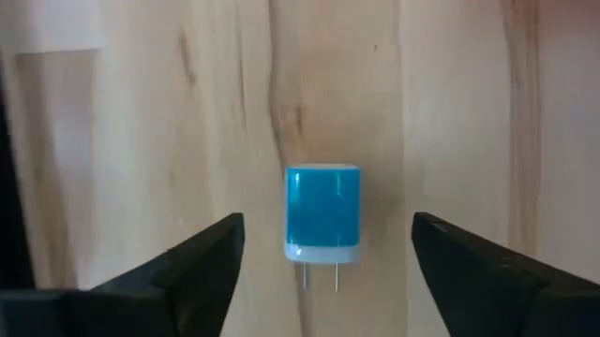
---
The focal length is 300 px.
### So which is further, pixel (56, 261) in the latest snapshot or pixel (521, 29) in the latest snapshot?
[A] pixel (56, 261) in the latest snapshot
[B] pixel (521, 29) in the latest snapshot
A

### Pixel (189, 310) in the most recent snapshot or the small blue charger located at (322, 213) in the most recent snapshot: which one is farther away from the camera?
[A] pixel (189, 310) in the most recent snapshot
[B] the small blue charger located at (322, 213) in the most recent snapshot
B

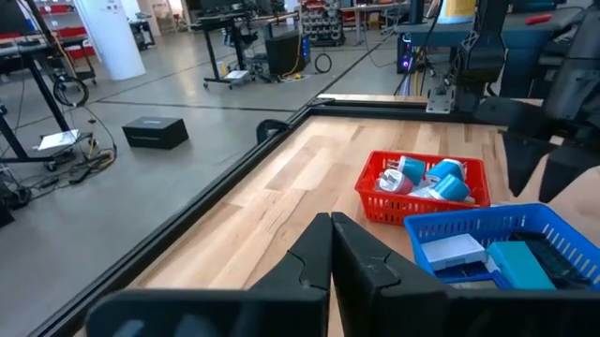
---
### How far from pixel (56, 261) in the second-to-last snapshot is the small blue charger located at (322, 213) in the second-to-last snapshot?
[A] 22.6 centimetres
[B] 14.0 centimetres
B

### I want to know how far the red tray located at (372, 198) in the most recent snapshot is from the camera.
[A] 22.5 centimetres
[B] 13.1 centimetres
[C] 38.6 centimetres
C

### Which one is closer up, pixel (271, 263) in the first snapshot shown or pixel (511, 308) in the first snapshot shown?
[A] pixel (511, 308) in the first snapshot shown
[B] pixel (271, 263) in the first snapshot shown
A

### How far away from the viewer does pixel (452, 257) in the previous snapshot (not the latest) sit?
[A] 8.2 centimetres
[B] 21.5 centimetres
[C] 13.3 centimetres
A

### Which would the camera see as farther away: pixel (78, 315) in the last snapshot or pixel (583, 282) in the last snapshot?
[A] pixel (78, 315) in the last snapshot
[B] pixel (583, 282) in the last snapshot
A

